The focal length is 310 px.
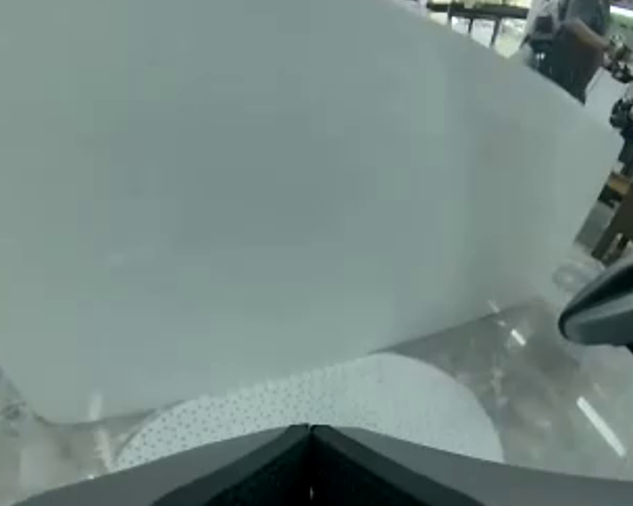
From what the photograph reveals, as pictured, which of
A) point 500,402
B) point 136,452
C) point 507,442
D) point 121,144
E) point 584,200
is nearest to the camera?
point 121,144

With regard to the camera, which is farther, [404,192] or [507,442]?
[507,442]

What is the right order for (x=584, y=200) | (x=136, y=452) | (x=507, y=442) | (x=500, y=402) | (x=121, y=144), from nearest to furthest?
(x=121, y=144) → (x=136, y=452) → (x=507, y=442) → (x=500, y=402) → (x=584, y=200)

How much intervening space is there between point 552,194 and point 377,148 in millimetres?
551

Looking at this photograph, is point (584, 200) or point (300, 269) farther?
point (584, 200)

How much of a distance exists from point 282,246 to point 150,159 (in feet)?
0.604

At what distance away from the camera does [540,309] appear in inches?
37.06

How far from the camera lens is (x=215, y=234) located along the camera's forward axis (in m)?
0.338

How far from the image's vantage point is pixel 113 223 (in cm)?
27.8

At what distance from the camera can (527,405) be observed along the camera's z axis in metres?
0.603

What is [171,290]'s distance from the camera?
0.353 metres

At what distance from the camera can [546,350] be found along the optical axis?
2.525ft

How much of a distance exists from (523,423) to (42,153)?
0.891 m

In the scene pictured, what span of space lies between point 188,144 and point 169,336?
0.830 ft

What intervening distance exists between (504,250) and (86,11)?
81.1 cm

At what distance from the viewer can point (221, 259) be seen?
360mm

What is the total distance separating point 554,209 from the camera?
0.688m

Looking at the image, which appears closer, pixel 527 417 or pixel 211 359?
pixel 211 359

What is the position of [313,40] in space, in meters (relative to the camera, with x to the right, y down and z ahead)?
(-0.002, -0.196, 0.261)

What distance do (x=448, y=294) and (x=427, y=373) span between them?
178mm

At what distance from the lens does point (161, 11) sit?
7.76 inches

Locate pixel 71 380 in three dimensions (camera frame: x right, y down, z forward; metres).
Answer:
(-0.339, 0.173, 0.350)

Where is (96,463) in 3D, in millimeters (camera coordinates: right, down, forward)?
(-326, 310, 353)
